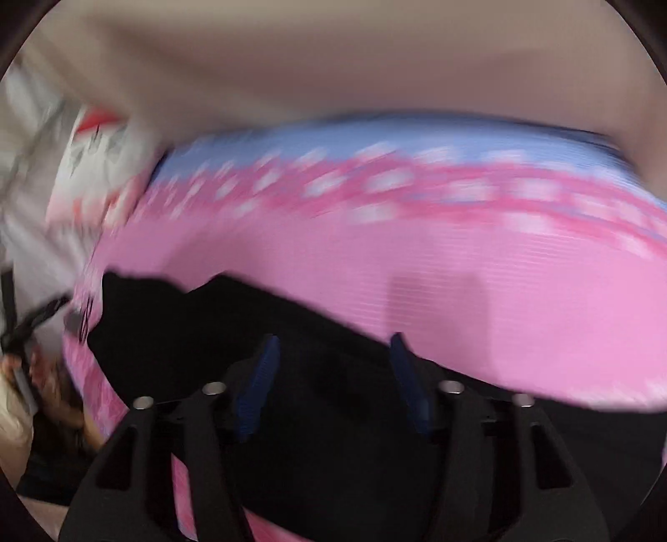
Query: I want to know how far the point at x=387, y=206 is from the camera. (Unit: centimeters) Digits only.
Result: 29.1
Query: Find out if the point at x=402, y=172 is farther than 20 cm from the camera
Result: yes
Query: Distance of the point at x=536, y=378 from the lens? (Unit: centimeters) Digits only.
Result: 14.8
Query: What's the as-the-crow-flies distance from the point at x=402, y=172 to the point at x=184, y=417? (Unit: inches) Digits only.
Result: 13.0
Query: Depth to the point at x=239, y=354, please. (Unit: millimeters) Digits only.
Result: 228
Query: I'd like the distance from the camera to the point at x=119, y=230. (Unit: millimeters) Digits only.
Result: 540
